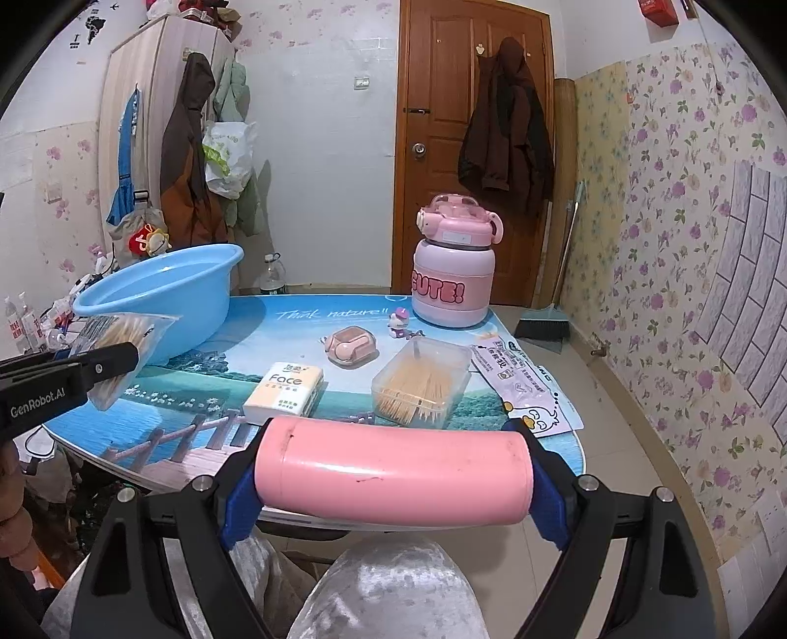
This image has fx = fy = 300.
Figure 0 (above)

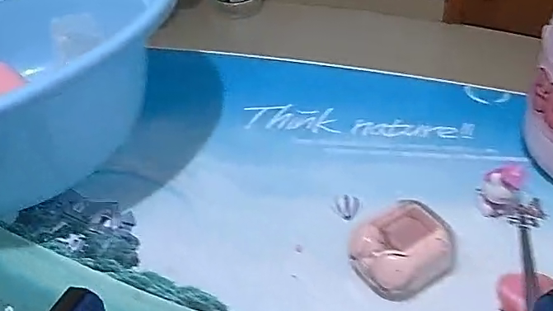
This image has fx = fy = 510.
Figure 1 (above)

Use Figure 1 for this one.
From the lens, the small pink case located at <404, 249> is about 8.6 inches away.
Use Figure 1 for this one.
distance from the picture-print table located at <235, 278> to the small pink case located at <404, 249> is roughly 3.2 inches
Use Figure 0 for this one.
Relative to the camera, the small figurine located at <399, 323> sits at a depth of 13.3 inches.
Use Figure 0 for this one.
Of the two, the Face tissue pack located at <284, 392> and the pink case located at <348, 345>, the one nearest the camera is the Face tissue pack.
